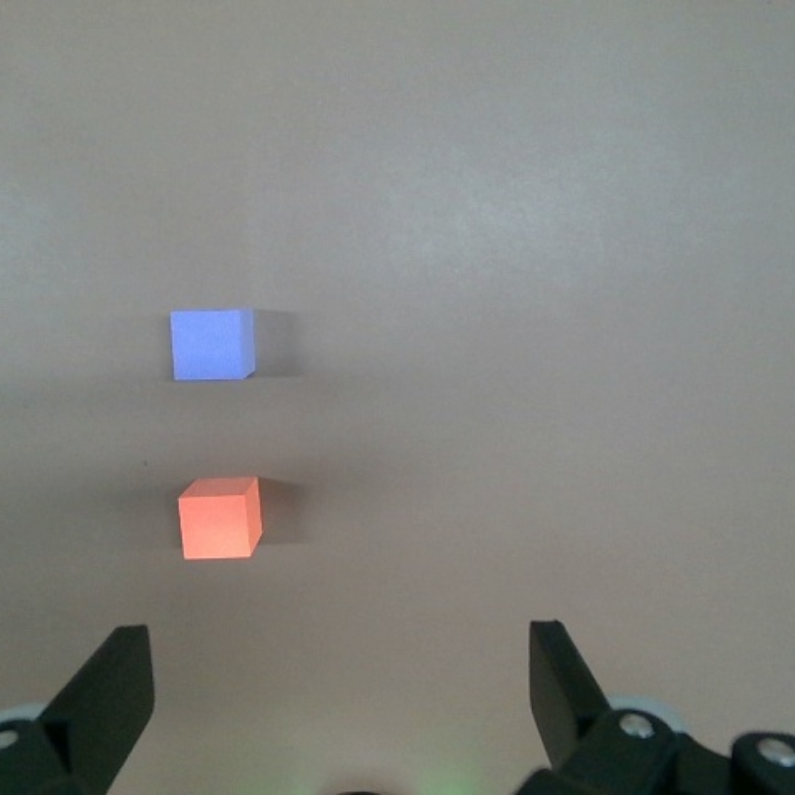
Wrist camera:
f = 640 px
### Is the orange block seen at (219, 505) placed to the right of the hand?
No

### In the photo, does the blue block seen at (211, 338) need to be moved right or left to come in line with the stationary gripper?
Right

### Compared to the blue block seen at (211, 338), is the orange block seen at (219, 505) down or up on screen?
Down

